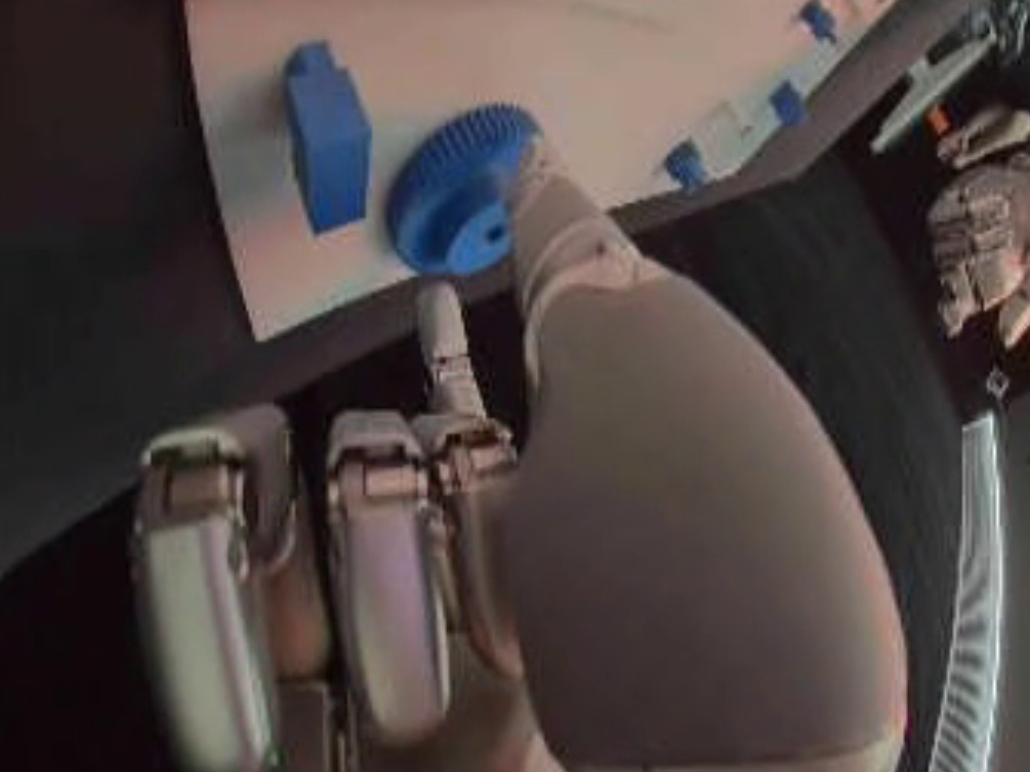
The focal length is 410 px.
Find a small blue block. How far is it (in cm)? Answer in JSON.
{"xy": [330, 133], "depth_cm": 6.0}
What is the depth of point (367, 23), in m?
0.064
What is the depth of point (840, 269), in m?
1.405
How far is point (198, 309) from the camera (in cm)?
10.1
